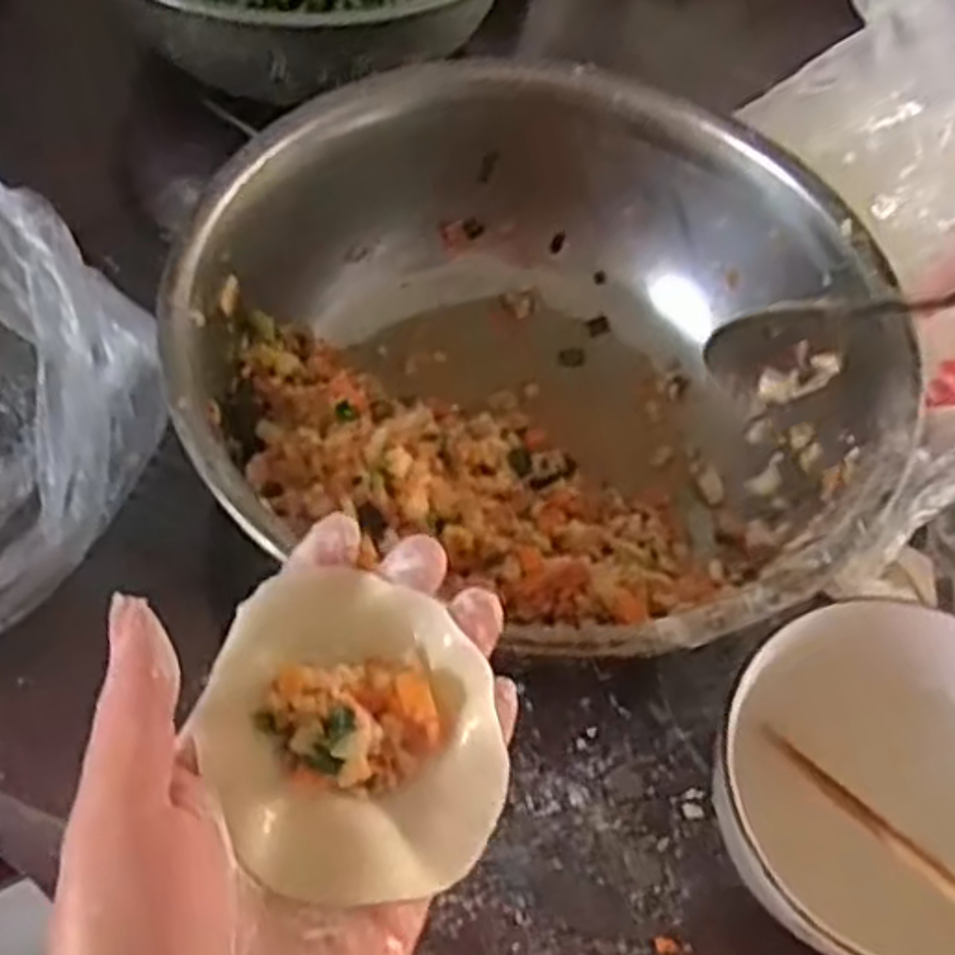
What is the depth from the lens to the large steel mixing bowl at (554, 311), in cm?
38.6
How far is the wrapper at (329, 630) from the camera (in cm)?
26.9
